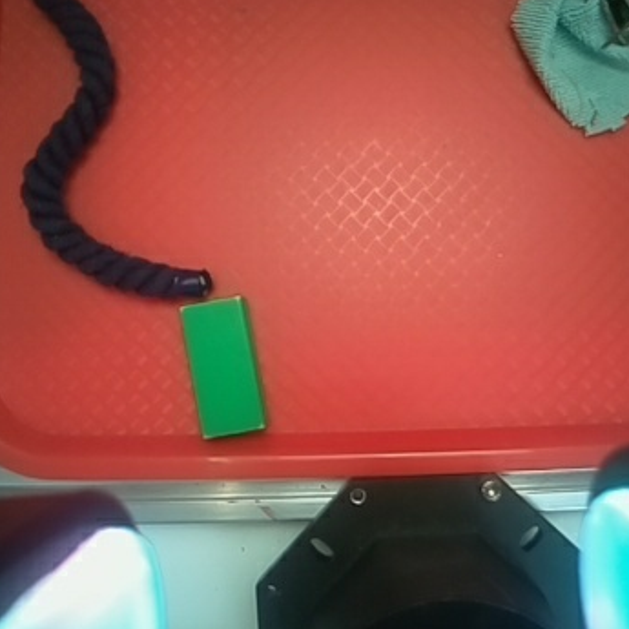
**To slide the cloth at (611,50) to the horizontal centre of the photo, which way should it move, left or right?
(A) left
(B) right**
A

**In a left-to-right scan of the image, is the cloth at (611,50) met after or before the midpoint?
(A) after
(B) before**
A

